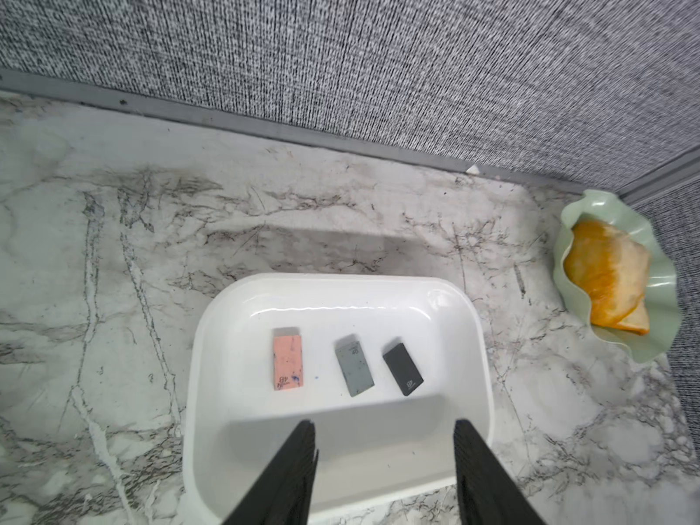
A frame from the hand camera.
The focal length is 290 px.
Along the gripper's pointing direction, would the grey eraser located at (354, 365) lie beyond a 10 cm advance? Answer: Yes.
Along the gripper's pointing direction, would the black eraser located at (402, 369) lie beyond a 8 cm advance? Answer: Yes.
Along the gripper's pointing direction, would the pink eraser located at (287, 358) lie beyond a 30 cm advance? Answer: No.
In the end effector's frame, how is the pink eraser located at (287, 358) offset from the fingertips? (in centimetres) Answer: Left by 8.2 cm, down by 9.8 cm, forward by 13.6 cm.
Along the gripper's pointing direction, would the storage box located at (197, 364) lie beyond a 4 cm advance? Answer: Yes.
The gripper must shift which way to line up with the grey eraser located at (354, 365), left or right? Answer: Left.
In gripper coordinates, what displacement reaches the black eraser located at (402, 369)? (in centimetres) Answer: Right by 2.3 cm, down by 13.2 cm, forward by 15.9 cm.
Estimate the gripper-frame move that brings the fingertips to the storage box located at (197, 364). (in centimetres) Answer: Left by 11.8 cm, down by 5.0 cm, forward by 8.1 cm.
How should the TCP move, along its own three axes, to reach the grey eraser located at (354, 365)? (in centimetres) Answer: Left by 2.4 cm, down by 11.7 cm, forward by 14.8 cm.
